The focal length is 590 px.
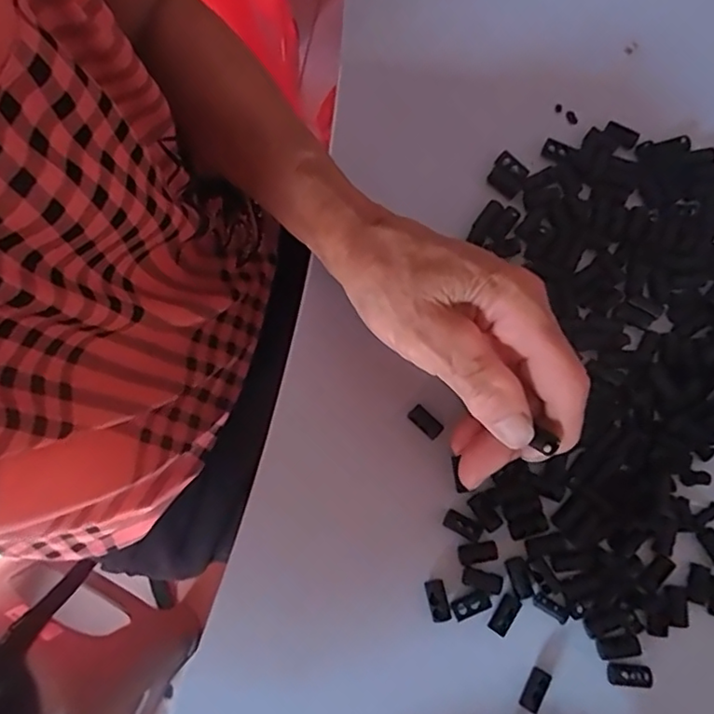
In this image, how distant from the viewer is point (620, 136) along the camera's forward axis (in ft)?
1.069

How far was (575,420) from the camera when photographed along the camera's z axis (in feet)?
0.773

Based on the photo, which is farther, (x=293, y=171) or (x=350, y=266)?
(x=293, y=171)

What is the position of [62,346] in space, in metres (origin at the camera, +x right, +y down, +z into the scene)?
(-0.138, -0.005, 0.280)

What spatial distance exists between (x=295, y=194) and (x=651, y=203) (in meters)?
0.191

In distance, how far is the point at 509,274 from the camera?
231mm

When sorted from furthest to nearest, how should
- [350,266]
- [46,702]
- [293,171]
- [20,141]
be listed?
1. [46,702]
2. [293,171]
3. [350,266]
4. [20,141]

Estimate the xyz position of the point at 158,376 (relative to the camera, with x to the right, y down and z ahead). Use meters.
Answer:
(-0.118, 0.011, 0.354)

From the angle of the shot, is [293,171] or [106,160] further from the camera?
[293,171]

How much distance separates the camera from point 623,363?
0.981 feet

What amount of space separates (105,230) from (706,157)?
308 millimetres

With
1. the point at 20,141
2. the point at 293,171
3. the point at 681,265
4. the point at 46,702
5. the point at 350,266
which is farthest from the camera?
the point at 46,702

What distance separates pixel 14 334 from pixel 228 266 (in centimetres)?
17.7

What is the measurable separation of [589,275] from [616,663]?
0.187m

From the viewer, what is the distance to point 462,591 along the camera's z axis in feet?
0.922

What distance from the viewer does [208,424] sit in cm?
40.7

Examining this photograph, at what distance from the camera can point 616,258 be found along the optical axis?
12.22 inches

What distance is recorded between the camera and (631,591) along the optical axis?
0.280m

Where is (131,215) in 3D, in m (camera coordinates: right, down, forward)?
(-0.101, -0.063, 0.266)

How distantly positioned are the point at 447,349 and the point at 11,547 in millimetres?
336

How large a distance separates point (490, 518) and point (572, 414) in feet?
0.258

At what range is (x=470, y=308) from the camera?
235mm

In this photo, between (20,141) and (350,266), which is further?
(350,266)
